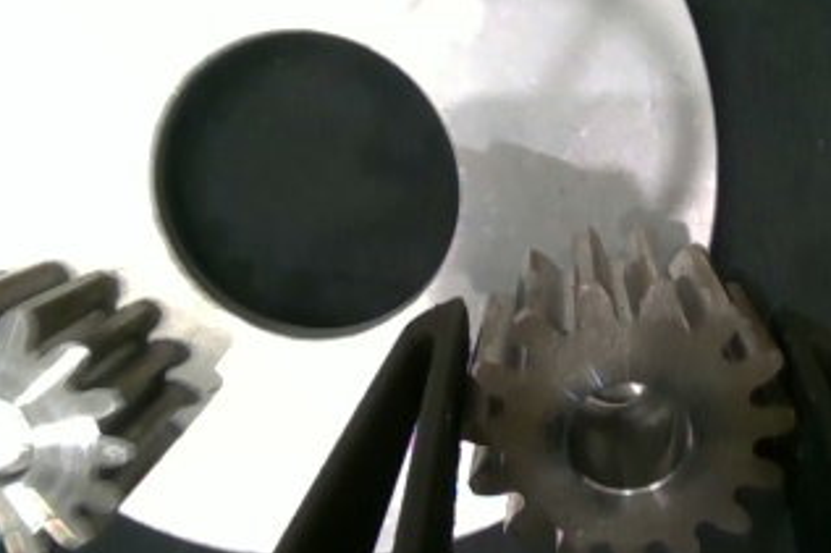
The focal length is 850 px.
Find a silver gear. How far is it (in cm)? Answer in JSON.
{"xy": [627, 357], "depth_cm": 10.5}
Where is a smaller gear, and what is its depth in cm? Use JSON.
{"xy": [14, 407], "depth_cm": 12.0}
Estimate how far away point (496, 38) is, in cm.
13.8
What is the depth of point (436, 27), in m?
0.137
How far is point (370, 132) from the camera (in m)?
0.147
